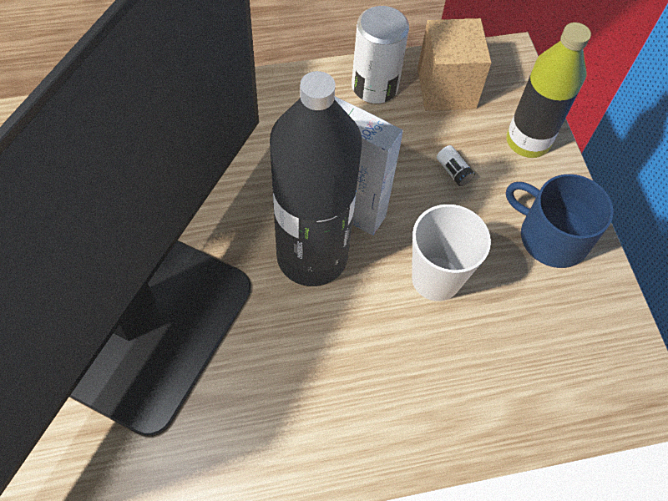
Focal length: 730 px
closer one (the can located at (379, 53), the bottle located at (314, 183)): bottle
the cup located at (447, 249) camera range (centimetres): 88
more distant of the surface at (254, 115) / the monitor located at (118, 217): surface at (254, 115)
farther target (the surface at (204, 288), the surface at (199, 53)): surface at (204, 288)
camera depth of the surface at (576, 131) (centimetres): 220
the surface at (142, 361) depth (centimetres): 82
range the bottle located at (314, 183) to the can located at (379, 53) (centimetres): 32
